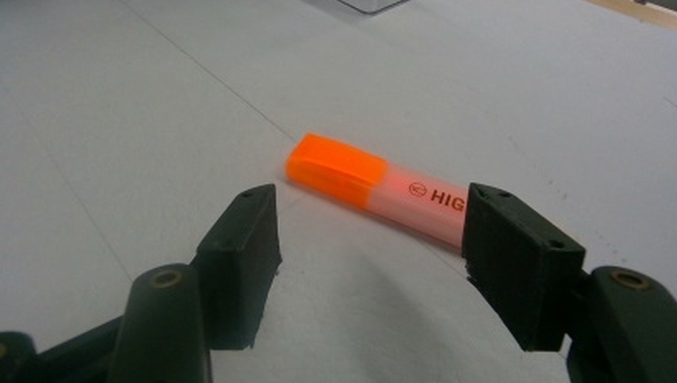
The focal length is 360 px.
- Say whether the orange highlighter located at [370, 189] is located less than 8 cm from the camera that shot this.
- No.
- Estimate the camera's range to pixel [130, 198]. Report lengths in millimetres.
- 154 mm.
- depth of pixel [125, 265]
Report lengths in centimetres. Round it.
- 14 cm.
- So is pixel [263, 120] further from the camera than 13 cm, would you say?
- Yes.
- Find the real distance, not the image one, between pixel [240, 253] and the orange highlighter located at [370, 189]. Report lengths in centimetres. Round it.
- 9 cm.
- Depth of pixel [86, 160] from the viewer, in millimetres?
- 167 mm.
